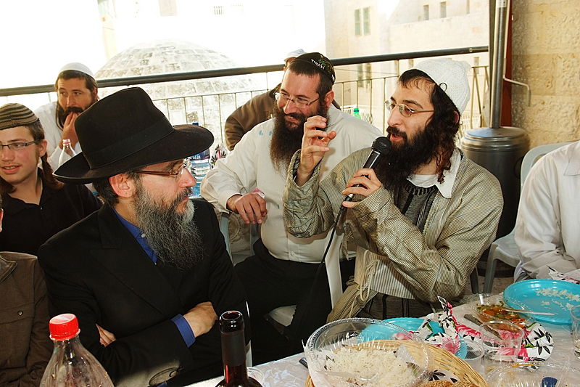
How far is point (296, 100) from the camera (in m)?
1.750
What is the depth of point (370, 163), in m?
1.373
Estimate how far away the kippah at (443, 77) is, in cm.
144.0
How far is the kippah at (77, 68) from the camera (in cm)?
231.0
